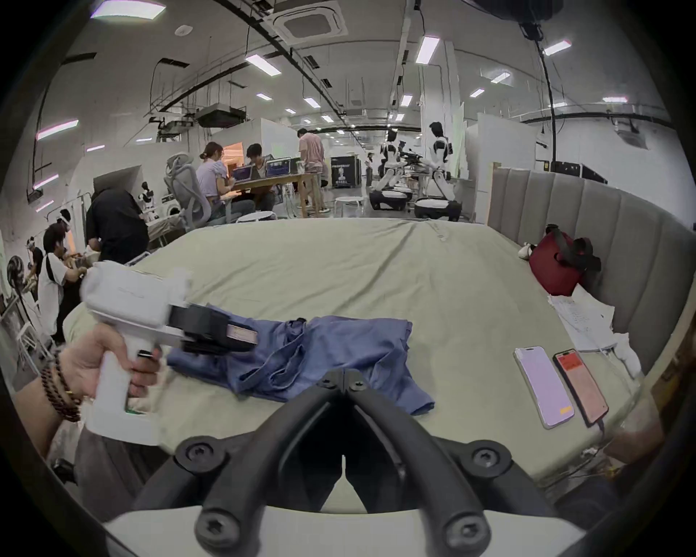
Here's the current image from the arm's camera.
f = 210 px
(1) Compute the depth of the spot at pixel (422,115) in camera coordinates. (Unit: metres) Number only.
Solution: 4.255
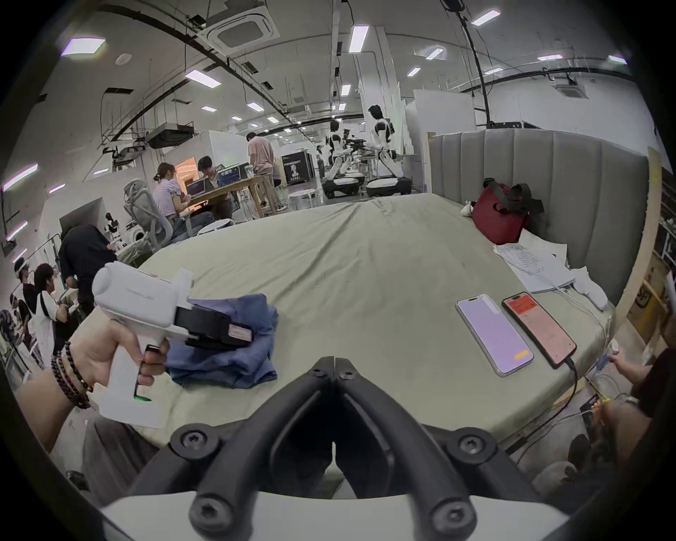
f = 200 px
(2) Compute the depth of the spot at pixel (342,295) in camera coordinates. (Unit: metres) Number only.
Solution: 0.390
